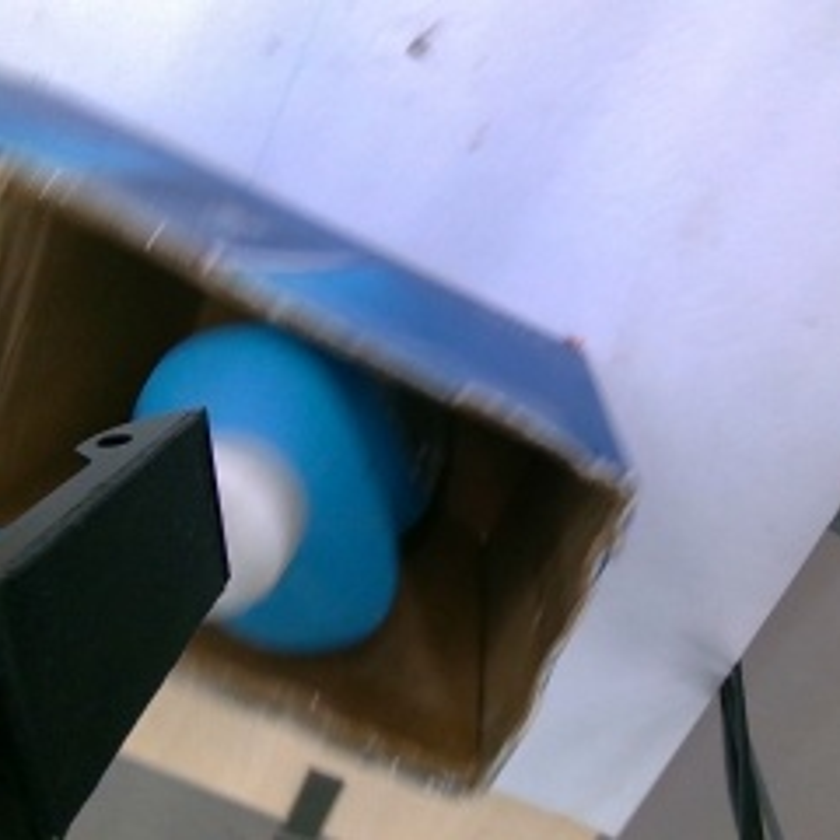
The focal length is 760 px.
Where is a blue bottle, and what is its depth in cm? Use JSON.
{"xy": [320, 481], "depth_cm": 16.3}
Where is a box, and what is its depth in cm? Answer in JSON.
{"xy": [5, 250], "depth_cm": 15.8}
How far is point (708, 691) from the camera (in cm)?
37.8
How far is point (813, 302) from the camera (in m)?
0.324
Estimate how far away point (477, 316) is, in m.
0.274
